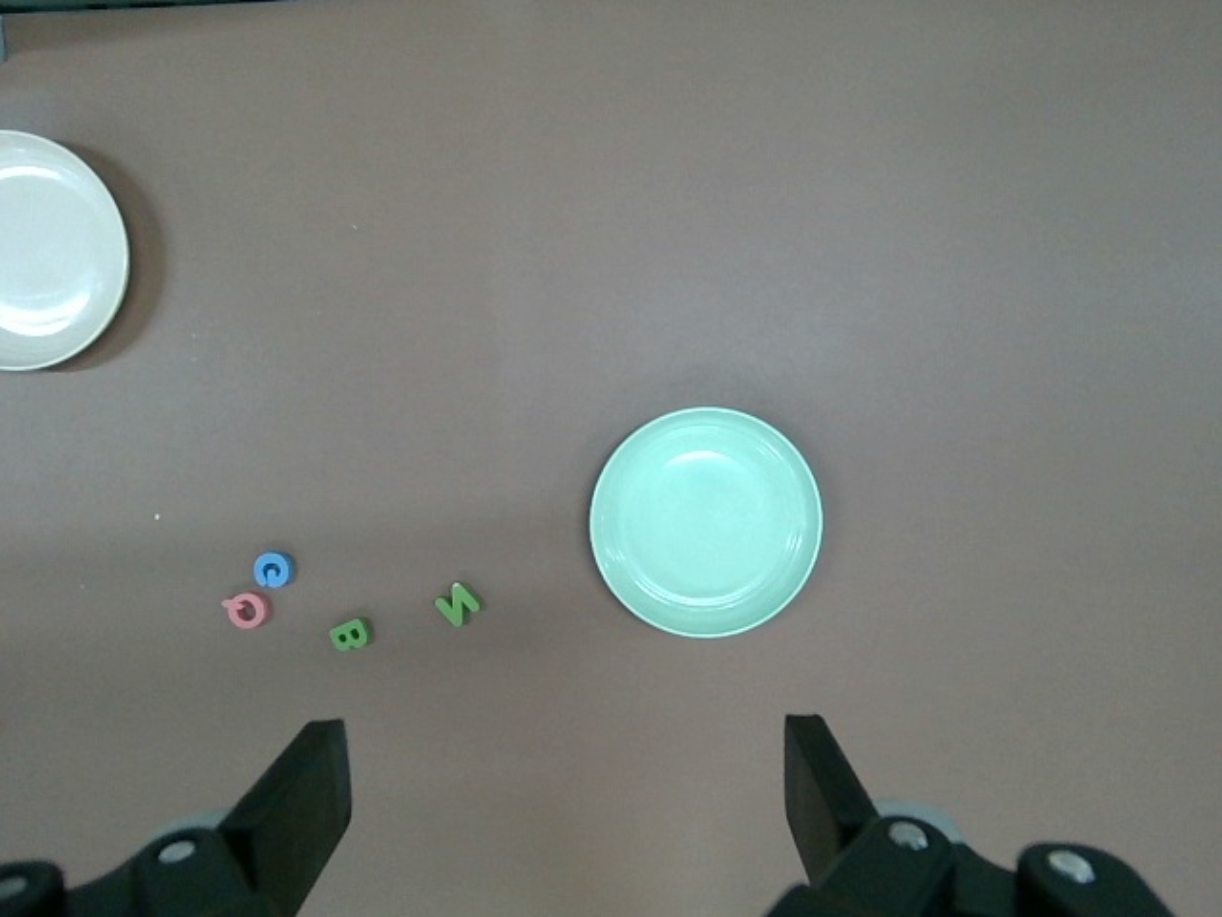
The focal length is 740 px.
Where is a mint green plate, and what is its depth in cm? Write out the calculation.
Position in the image: (707, 511)
Edge pixels: (590, 522), (821, 522)
Apparent span = 821 - 590 = 231 px
Actual span: about 19.7 cm
Depth = focal length * actual span / apparent span = 740 * 19.7 / 231 = 63.1 cm
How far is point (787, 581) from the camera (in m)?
0.637
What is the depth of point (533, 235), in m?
0.638
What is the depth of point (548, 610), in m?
0.660
